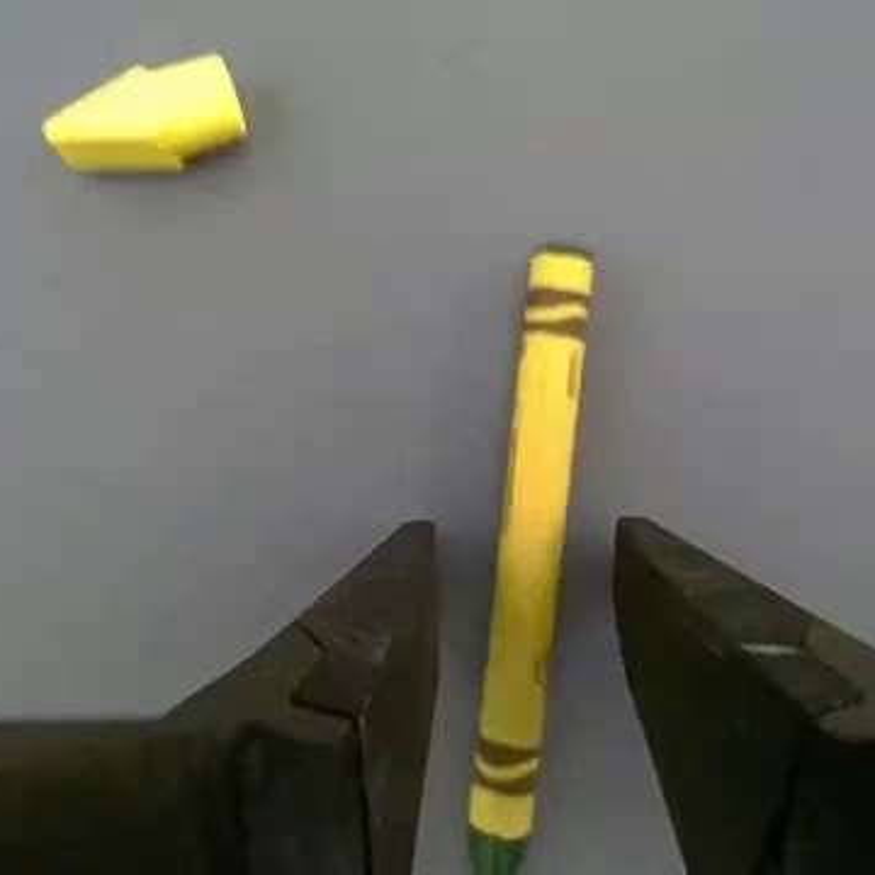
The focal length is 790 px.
If a printer prints this photo starting from its bottom edge, which of the yellow stub or the long yellow crayon gets printed first?
the long yellow crayon
Is it wrong to say the long yellow crayon isn't to the right of the yellow stub?
yes
To reach the yellow stub from the image centre, should the gripper move towards or away from the image's right edge?
away from
